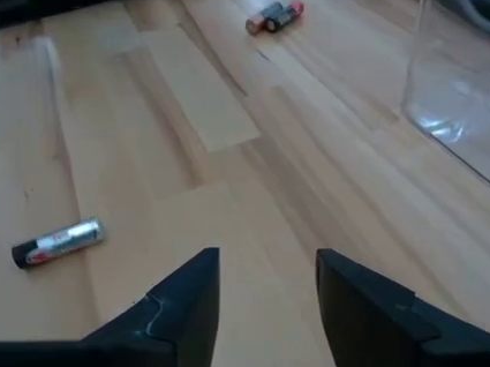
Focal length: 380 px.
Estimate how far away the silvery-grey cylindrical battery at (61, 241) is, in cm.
19.8
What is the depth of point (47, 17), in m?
0.43
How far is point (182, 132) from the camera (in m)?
0.28
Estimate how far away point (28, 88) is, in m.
0.33
